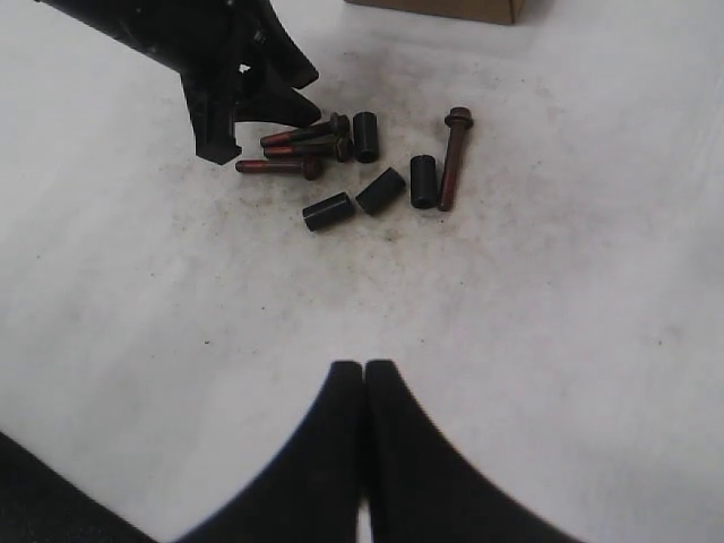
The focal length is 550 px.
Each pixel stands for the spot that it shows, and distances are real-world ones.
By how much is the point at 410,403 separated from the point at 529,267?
27.2 cm

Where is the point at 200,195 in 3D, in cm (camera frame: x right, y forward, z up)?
(-13.2, 45.0, 4.2)

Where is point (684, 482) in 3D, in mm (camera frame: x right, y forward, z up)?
(165, 286, -121)

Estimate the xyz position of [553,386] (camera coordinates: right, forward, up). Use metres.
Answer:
(0.110, 0.321, -0.081)

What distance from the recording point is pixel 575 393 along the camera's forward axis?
0.317 m

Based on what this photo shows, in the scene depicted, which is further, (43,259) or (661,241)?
(43,259)

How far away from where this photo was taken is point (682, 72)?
1.197ft

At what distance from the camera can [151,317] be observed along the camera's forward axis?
0.422 metres

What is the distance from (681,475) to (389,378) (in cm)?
25.9

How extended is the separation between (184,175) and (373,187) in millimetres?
174

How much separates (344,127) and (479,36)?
124 millimetres

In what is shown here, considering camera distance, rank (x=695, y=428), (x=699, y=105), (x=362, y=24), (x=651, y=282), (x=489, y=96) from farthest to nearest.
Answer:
(x=362, y=24) > (x=489, y=96) > (x=699, y=105) > (x=651, y=282) > (x=695, y=428)

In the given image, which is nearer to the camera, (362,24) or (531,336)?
(531,336)

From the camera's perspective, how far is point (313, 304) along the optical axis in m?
0.385

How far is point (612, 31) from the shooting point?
391 millimetres

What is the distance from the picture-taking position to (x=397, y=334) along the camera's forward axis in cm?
36.0

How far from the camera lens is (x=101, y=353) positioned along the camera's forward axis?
424mm

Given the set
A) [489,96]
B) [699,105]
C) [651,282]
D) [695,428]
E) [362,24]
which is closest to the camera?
[695,428]

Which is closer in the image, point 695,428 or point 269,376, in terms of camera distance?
point 695,428

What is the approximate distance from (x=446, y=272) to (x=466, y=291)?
1.9 cm

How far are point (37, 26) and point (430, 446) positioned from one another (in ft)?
2.245

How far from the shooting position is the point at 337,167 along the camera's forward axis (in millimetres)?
420

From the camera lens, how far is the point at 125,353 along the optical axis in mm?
418
